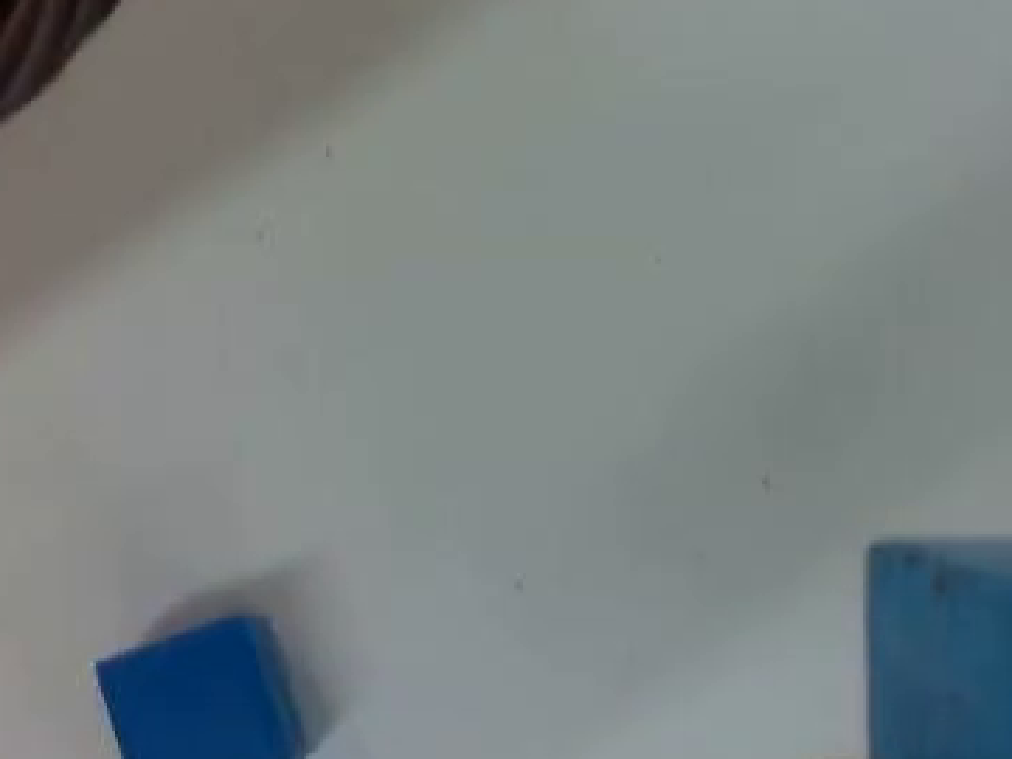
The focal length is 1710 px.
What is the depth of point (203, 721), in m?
0.31
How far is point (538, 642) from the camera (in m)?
0.34
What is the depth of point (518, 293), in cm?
35.0
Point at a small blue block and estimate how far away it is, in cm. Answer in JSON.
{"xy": [200, 712], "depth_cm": 31.1}
